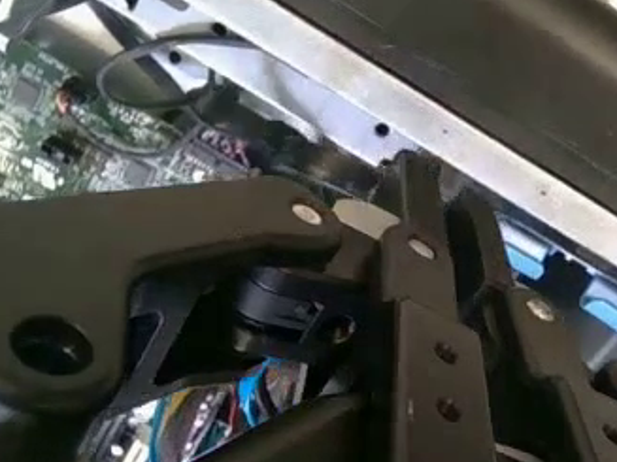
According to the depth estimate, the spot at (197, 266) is 3.7 in from the camera.
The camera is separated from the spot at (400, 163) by 6.1 in.
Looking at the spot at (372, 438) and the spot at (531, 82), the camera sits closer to the spot at (372, 438).
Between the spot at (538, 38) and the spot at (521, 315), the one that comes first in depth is the spot at (521, 315).
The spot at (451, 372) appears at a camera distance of 3.5 in.
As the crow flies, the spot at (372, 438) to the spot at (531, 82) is 4.3 in.
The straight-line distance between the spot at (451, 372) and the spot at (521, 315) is 1.5 in.
